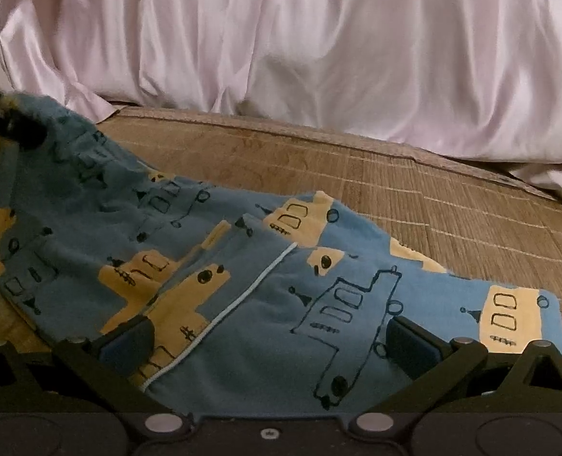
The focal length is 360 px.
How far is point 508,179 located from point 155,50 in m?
0.51

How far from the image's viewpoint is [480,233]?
27.9 centimetres

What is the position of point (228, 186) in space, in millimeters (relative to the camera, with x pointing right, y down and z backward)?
(-44, -36, -305)

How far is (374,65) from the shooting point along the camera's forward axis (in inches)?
15.52

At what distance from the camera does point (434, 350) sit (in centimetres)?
9.5

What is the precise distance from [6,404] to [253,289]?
5.03 inches

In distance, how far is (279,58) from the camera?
0.40 meters

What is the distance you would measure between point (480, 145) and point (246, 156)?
0.28m

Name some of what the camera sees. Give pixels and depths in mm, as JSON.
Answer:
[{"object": "pale pink satin sheet", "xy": [314, 21], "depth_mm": 366}, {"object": "pants", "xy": [247, 286], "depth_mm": 170}, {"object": "woven mat", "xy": [483, 209], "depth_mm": 319}]

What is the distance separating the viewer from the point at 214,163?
0.34 metres

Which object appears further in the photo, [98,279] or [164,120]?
[164,120]

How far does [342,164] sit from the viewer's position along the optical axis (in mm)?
367

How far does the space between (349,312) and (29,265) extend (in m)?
0.18

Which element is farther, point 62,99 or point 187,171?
point 62,99

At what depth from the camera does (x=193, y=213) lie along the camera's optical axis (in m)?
0.24

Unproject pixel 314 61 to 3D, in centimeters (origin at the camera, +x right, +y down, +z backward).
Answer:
(4.1, -19.8, -39.5)

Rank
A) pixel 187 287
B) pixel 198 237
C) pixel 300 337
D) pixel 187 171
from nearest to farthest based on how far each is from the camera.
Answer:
pixel 300 337, pixel 187 287, pixel 198 237, pixel 187 171

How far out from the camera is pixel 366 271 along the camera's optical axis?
19.2cm
